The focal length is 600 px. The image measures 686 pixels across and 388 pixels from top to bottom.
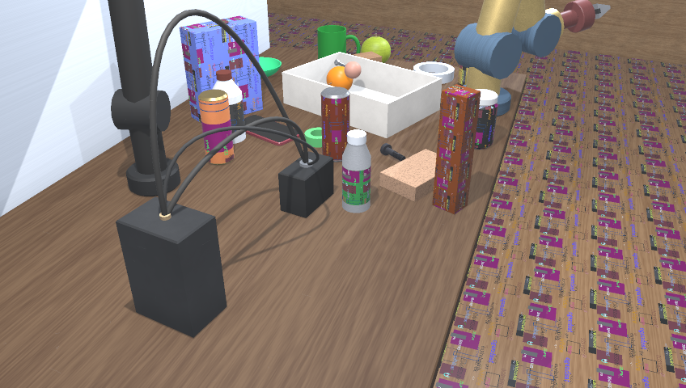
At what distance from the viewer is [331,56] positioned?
1.48 metres

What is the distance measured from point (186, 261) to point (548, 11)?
111.6cm

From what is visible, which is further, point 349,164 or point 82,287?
point 349,164

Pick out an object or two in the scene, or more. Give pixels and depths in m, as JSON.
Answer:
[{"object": "bolt", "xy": [391, 152], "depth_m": 1.152}, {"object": "ball", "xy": [353, 69], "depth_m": 1.385}, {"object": "box", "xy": [411, 175], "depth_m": 1.042}]

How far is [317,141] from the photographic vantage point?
119.8cm

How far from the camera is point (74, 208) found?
1006 mm

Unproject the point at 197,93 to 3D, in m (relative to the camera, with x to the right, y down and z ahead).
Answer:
(-0.306, -0.212, 1.271)

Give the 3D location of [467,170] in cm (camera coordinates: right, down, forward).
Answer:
(20.0, -3.7, 96.7)

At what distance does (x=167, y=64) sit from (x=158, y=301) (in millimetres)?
761

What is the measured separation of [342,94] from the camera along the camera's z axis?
1085 mm

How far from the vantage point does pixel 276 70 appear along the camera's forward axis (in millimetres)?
1546

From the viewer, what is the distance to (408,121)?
128.3cm

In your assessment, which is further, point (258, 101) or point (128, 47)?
point (258, 101)

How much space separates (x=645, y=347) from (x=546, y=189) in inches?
37.41

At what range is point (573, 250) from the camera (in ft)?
7.35

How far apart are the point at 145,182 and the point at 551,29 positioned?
0.97m

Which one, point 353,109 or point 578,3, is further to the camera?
point 578,3

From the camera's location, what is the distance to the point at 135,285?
75.2 cm
